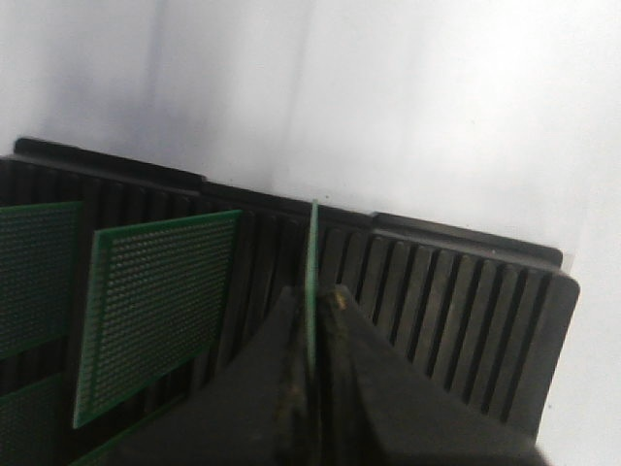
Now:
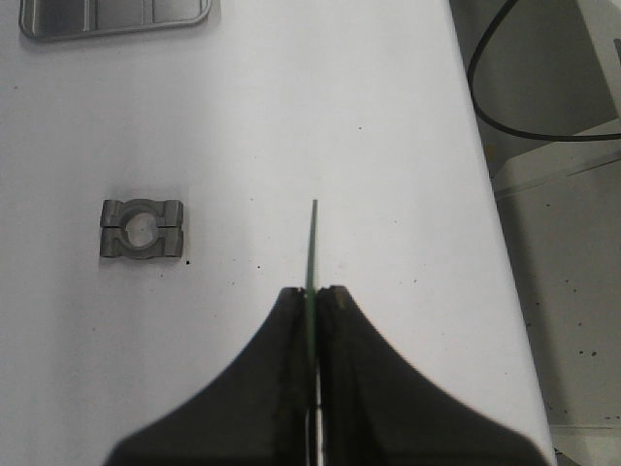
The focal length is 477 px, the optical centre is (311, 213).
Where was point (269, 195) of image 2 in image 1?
out of view
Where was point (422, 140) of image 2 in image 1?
out of view
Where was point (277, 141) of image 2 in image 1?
out of view
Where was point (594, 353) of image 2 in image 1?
out of view
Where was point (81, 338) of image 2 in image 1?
out of view
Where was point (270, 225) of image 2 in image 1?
out of view
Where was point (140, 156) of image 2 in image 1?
out of view
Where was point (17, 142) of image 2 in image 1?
out of view
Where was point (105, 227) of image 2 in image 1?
out of view
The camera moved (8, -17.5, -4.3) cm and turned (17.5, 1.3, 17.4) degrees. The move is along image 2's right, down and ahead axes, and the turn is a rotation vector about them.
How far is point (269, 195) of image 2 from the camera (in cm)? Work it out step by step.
In image 1: out of view, so can't triangulate
Depth by eye ≈ 34.0 cm
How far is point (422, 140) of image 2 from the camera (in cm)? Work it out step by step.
In image 1: out of view, so can't triangulate
Depth by eye ≈ 34.7 cm
